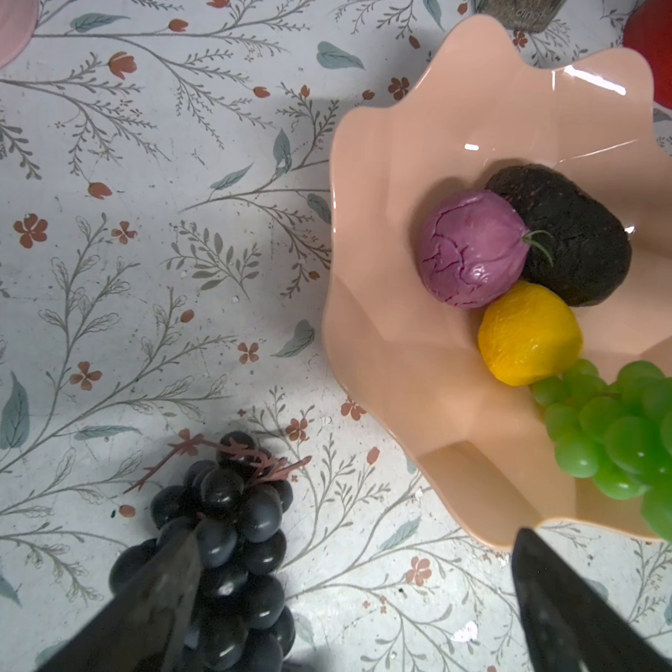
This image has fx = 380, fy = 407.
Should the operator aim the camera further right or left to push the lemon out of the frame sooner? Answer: Left
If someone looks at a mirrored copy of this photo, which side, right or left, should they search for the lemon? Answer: Left
